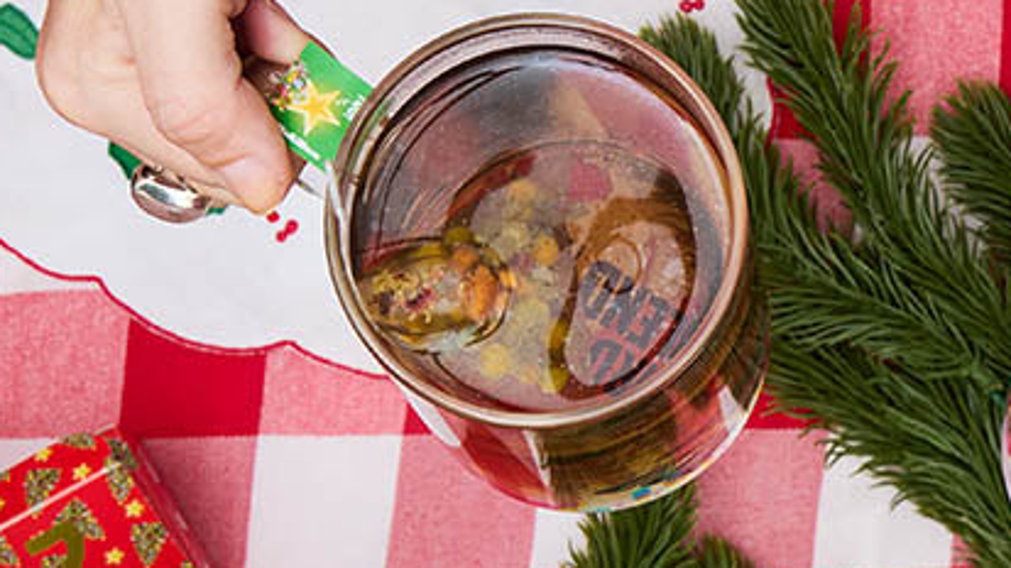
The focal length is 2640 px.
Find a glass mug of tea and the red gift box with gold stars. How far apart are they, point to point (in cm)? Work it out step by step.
Glass mug of tea: at (534, 250), depth ≈ 55.8 cm
Red gift box with gold stars: at (77, 556), depth ≈ 63.8 cm
Difference across the image ≈ 13.5 cm
Depth difference = 63.8 - 55.8 = 8.0 cm
Total distance = sqrt(difference across the image^2 + depth difference^2) = sqrt(13.5^2 + 8.0^2) = 15.7 cm
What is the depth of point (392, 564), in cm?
66.7
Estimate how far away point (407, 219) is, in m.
0.556
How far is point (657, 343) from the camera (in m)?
0.557
